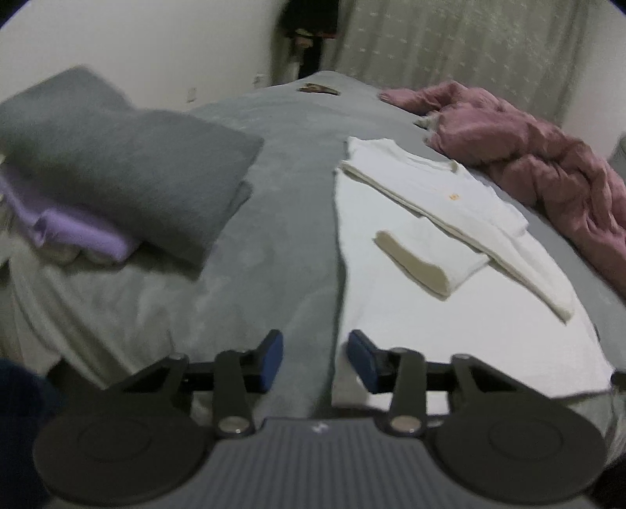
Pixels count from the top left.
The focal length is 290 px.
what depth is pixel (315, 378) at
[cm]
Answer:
Close to 15.4 cm.
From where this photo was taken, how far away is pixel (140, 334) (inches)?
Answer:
5.5 in or so.
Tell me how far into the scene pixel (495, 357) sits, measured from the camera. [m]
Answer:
I'd say 0.194 m.
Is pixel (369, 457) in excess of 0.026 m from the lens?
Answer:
Yes
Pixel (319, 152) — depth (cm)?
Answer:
Maybe 40.6 cm.
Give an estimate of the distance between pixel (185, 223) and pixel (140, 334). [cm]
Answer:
7.0 cm
